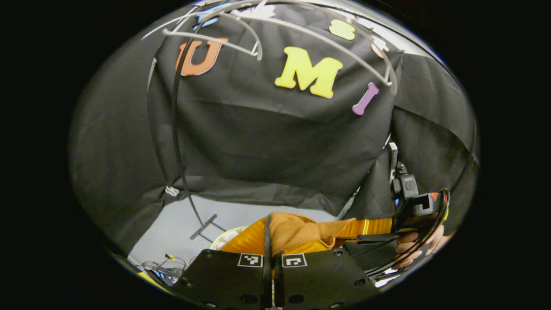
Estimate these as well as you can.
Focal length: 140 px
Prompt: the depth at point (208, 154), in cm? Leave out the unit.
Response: 76.4

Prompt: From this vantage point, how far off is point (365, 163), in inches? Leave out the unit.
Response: 34.2

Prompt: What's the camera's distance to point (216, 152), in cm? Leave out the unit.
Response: 75.2

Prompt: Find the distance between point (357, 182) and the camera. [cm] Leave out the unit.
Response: 94.7

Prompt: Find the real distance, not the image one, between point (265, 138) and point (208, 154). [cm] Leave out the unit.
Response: 36.0

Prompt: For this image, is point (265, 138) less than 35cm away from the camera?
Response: No

